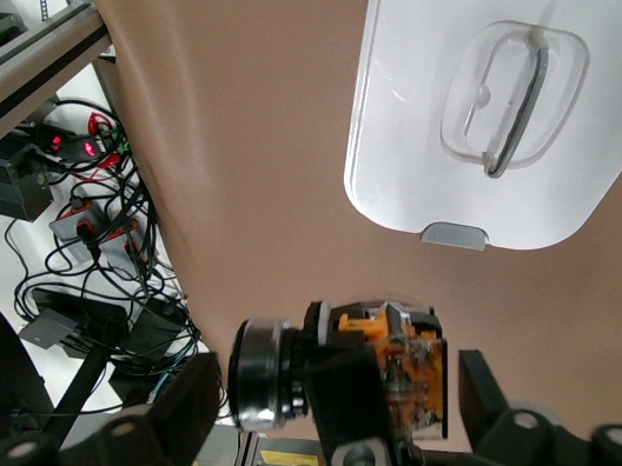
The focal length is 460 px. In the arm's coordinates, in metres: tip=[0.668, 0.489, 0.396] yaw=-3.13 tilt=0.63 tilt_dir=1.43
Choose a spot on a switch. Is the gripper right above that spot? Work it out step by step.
Switch: at (411, 366)
Going straight down, the gripper lands at: (384, 61)
Gap right in the image ≈ 0.025 m
Gap up in the image ≈ 0.010 m (measured parallel to the ground, though from here the point appears below the landing spot)
Image right, in the arm's axes = (cos(yaw), sin(yaw)) = (cos(-3.13), sin(-3.13)) = (-1.000, -0.012)
Image up, in the arm's axes = (-sin(yaw), cos(yaw)) = (0.012, -1.000)
Move = gap right × image right + gap up × image up = 0.025 × (-1.000, -0.012) + 0.010 × (0.012, -1.000) = (-0.025, -0.010) m
New position = tip + move = (0.668, 0.489) + (-0.025, -0.010) = (0.643, 0.479) m
Length of the move = √((-0.025)² + (-0.010)²) = 0.027 m
Lined up (within 0.02 m)? 0.027 ≥ 0.02, so no
